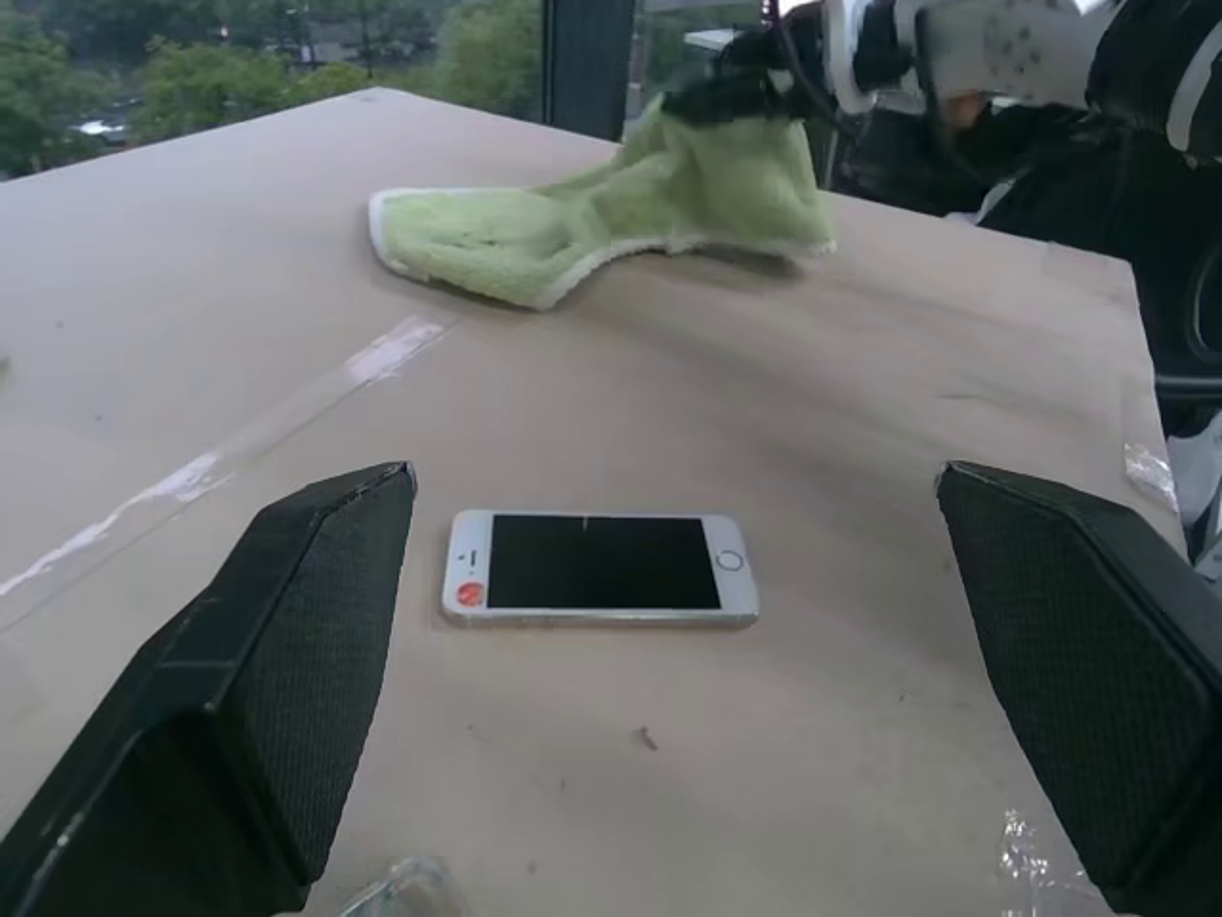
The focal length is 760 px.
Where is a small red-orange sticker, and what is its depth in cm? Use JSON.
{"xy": [472, 591], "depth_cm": 27.2}
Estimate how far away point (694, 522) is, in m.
0.308
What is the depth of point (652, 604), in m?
0.275
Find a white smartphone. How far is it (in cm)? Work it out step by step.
Location: (520, 568)
Endpoints: (447, 567), (751, 569)
Apparent size = √((751 − 447)² + (569 − 567)²) = 304 px
Actual size ≈ 11.5 cm
Depth = focal length × actual size / apparent size = 760 × 11.5 / 304 = 28.8 cm
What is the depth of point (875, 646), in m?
0.271
